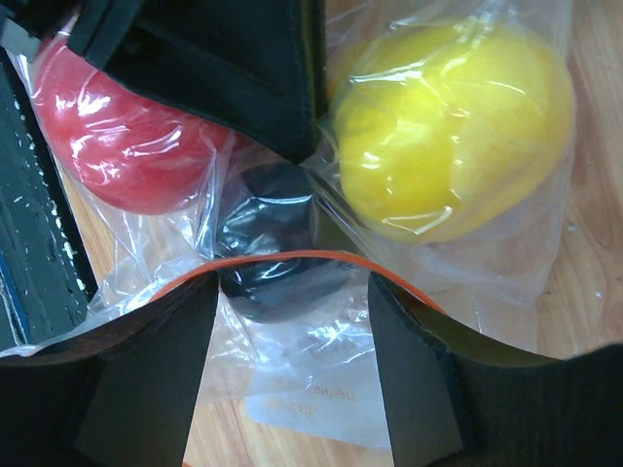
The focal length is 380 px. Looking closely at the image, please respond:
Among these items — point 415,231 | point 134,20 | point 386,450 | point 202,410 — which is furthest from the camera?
point 202,410

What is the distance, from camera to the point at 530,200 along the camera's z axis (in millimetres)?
157

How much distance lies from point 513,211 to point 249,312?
0.387 ft

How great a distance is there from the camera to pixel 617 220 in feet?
0.49

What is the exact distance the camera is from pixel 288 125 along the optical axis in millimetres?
130

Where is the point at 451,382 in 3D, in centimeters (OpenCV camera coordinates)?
(2.5, 2.7, 6.6)

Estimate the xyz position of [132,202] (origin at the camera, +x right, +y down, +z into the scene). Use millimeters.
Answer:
(-62, -10, 134)

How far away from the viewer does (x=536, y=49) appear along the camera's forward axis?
0.10 m

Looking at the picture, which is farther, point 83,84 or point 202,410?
point 202,410

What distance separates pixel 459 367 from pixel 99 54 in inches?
4.42

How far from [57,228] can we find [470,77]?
0.25 metres

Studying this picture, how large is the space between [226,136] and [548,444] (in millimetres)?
124

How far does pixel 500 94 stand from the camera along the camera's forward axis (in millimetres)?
101

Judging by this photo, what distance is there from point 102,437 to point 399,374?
0.07m

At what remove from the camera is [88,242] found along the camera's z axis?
9.26 inches

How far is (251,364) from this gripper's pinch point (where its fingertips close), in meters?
0.09

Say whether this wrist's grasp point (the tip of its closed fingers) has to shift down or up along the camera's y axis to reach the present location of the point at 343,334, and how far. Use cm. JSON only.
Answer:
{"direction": "down", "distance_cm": 3.2}

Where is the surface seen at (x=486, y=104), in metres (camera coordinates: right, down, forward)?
(0.048, -0.034, 0.102)

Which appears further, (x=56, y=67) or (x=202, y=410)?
(x=202, y=410)

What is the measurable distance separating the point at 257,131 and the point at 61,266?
0.631 feet

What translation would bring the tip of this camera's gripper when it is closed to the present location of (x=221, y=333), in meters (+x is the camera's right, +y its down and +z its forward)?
(-0.041, 0.037, 0.058)

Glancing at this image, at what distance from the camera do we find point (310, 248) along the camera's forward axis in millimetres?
136

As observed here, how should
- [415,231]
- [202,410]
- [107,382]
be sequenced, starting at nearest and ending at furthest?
[107,382], [415,231], [202,410]

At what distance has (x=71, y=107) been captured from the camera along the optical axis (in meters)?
0.12

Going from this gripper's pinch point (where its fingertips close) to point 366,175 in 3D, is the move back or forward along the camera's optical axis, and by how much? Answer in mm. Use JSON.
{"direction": "back", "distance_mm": 32}

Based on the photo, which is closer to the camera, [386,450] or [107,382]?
[107,382]

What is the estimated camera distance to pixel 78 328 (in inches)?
9.78
